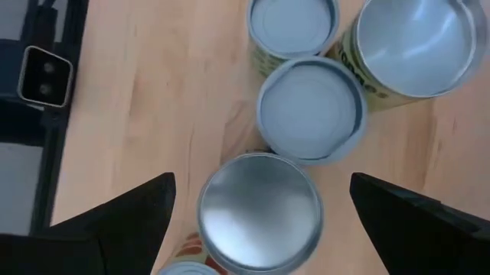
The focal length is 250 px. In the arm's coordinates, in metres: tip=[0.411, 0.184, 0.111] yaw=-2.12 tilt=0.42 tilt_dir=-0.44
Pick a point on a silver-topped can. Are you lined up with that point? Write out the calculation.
Silver-topped can: at (259, 209)
Going straight down, the gripper lands at: (265, 176)
Error right in the image ~ -0.003 m
Error up in the image ~ -0.017 m
Image right, in the arm's axes = (cos(yaw), sin(yaw)) = (cos(-2.12), sin(-2.12)) = (-0.522, -0.853)
Image up, in the arm's axes = (-sin(yaw), cos(yaw)) = (0.853, -0.522)
Move = error right * image right + error up * image up = -0.003 * (-0.522, -0.853) + (-0.017) * (0.853, -0.522) = (-0.013, 0.011) m
New position = tip + move = (0.411, 0.184) + (-0.013, 0.011) = (0.398, 0.195) m
Distance to move = sqrt((-0.013)**2 + 0.011**2) = 0.017 m
Lined up (within 0.02 m)? 0.017 < 0.02, so yes
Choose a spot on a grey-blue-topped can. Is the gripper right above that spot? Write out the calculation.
Grey-blue-topped can: at (310, 108)
Going straight down, the gripper lands at: (265, 176)
Error right in the image ~ 0.028 m
Error up in the image ~ 0.039 m
Image right, in the arm's axes = (cos(yaw), sin(yaw)) = (cos(-2.12), sin(-2.12)) = (-0.522, -0.853)
Image up, in the arm's axes = (-sin(yaw), cos(yaw)) = (0.853, -0.522)
Move = error right * image right + error up * image up = 0.028 * (-0.522, -0.853) + 0.039 * (0.853, -0.522) = (0.019, -0.044) m
New position = tip + move = (0.411, 0.184) + (0.019, -0.044) = (0.430, 0.140) m
Distance to move = sqrt(0.019**2 + (-0.044)**2) = 0.048 m
Lined up (within 0.02 m)? 0.048 >= 0.02, so no
